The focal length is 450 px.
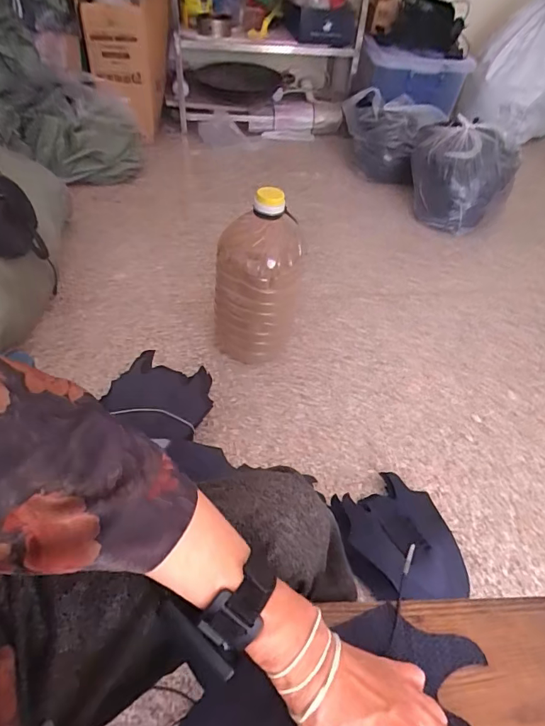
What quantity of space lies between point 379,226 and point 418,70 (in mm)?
503

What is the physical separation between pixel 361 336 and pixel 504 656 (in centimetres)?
84.4

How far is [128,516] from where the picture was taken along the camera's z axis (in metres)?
0.282

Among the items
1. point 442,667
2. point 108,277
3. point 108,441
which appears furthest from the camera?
point 108,277

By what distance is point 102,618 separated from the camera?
0.361 m

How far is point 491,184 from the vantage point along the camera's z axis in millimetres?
1347

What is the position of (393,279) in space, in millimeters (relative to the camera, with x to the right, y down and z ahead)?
(348, -241, 1292)

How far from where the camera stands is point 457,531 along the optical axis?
84.8 cm

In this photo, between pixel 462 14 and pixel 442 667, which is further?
pixel 462 14

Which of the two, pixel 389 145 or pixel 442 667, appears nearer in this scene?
pixel 442 667

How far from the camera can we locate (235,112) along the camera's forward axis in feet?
4.856

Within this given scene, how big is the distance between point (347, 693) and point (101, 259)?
1.241 metres

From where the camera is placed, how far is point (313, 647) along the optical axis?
291mm

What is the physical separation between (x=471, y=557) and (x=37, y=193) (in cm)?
133.3

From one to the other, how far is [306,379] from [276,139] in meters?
0.904

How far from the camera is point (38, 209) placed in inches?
47.94

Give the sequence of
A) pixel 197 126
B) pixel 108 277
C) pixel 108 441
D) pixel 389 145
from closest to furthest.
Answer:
1. pixel 108 441
2. pixel 108 277
3. pixel 389 145
4. pixel 197 126

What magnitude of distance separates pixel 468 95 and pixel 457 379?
4.327 feet

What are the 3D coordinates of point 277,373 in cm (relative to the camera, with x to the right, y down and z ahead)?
(1.1, 2.5, 106.0)

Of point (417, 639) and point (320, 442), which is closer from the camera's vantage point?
point (417, 639)

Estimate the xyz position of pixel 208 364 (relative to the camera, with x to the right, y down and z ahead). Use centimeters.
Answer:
(-15.0, 0.4, 105.1)

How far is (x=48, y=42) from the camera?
1734 millimetres

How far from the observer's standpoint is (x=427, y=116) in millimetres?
1427
